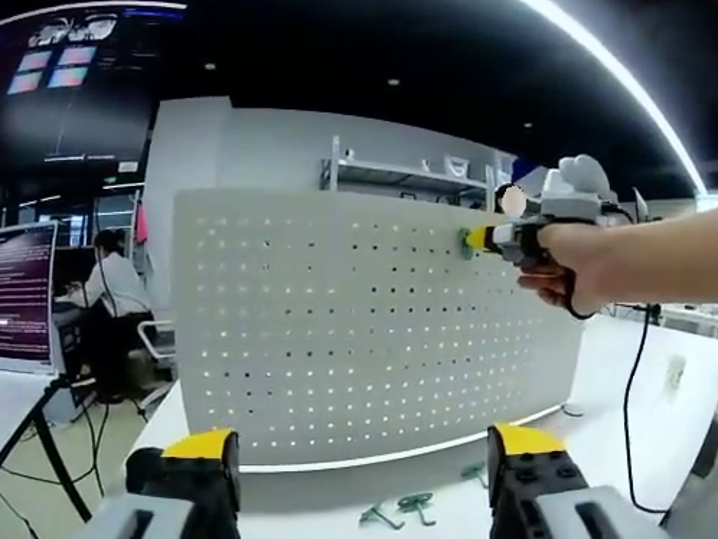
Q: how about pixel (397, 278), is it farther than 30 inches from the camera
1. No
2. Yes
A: 1
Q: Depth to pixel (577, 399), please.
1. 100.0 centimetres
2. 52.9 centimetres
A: 2
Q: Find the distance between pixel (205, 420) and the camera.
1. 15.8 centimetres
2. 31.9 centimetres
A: 2
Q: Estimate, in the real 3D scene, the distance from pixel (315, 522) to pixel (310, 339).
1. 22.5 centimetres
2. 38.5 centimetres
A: 1
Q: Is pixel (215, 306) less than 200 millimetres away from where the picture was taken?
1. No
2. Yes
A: 1
